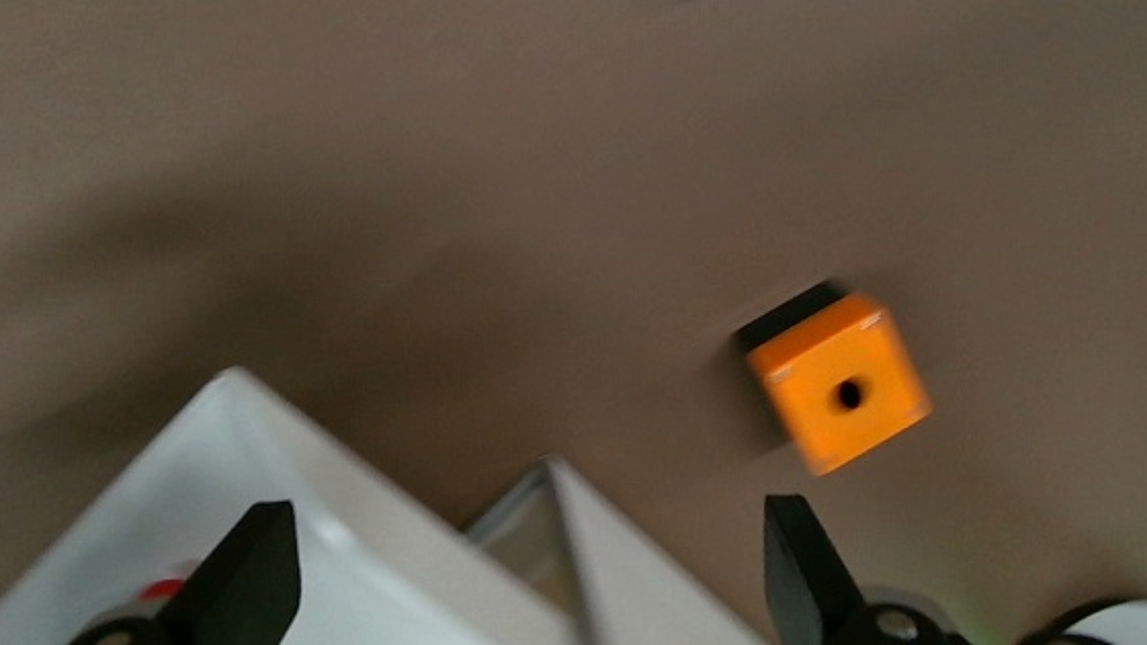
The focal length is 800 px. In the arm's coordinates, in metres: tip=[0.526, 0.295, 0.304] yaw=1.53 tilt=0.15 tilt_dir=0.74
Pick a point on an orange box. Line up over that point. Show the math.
Orange box: at (840, 383)
Where the gripper would land: (502, 207)
Gap right in the image ~ 0.189 m
Gap up in the image ~ -0.100 m
Image right, in the arm's axes = (cos(yaw), sin(yaw)) = (cos(1.53), sin(1.53)) = (0.041, 0.999)
Image up, in the arm's axes = (-sin(yaw), cos(yaw)) = (-0.999, 0.041)
Move = gap right * image right + gap up * image up = 0.189 * (0.041, 0.999) + (-0.100) * (-0.999, 0.041) = (0.108, 0.185) m
Target = tip + move = (0.526, 0.295) + (0.108, 0.185) = (0.634, 0.480) m
Length of the move = sqrt(0.108**2 + 0.185**2) = 0.214 m
Already lined up (within 0.02 m)? 0.214 >= 0.02, so no
